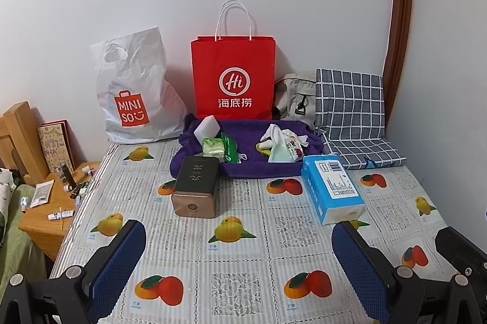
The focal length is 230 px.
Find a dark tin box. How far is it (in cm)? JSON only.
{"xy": [196, 192], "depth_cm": 42.3}
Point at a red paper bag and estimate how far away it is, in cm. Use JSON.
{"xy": [233, 79], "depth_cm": 62.2}
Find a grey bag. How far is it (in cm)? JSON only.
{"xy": [292, 98], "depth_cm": 68.8}
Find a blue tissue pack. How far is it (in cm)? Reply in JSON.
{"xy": [331, 187], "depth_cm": 44.0}
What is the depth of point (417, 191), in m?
0.500
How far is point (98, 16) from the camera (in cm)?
55.0
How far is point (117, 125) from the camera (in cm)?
59.3
